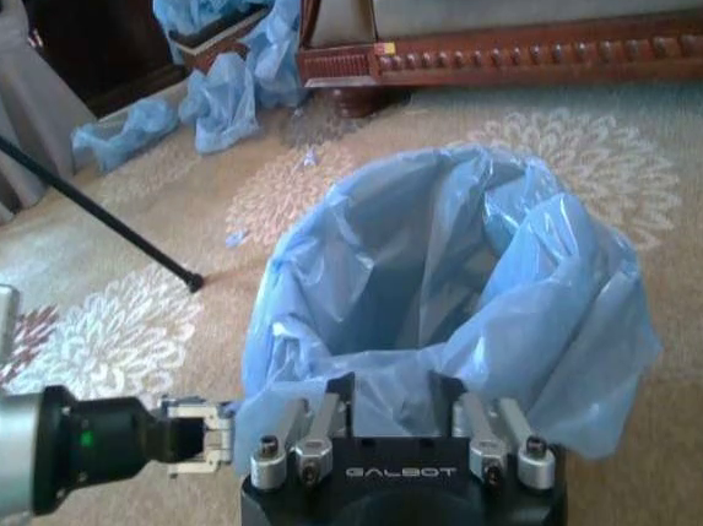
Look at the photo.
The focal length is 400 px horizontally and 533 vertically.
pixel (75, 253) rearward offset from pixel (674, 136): 442 mm
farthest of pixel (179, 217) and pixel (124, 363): pixel (179, 217)
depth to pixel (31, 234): 1298 mm
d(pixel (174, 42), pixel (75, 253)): 739 mm
